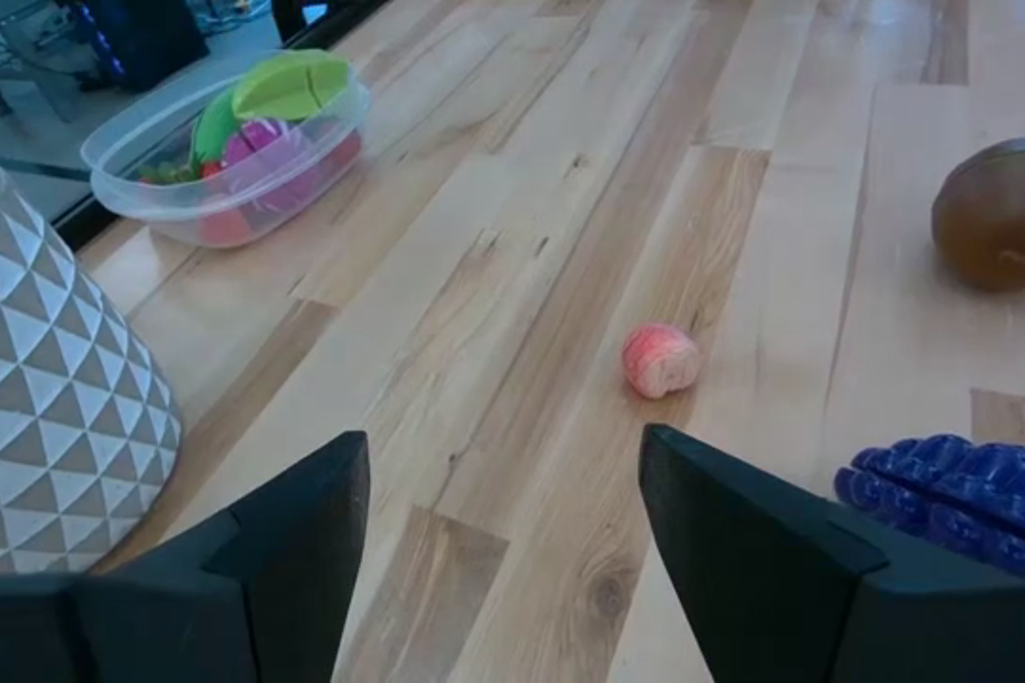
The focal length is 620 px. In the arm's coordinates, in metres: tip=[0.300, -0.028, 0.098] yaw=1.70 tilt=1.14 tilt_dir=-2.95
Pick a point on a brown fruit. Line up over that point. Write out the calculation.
Brown fruit: at (989, 207)
Spot straight below the gripper: (533, 667)
Error right in the picture ≈ 0.183 m
Error up in the picture ≈ 0.130 m
Picture right, in the arm's axes = (cos(yaw), sin(yaw)) = (cos(1.70), sin(1.70)) = (-0.129, 0.992)
Picture up, in the arm's axes = (-sin(yaw), cos(yaw)) = (-0.992, -0.129)
Move = error right × picture right + error up × picture up = 0.183 × (-0.129, 0.992) + 0.130 × (-0.992, -0.129) = (-0.153, 0.165) m
New position = tip + move = (0.300, -0.028) + (-0.153, 0.165) = (0.147, 0.137) m
Distance to move = √((-0.153)² + 0.165²) = 0.225 m
Lined up already (within 0.02 m)? 0.225 ≥ 0.02, so no
